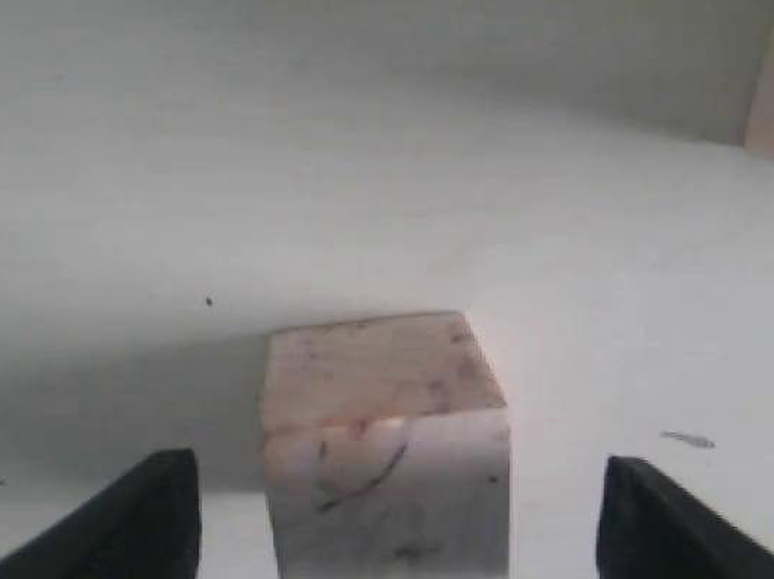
1. Which way is the smallest bare wood cube from the hand, and how far along each of the hand's axes (millimetres)? Digits only. Use signs: + is right and down and forward.
(-4, -18, -5)
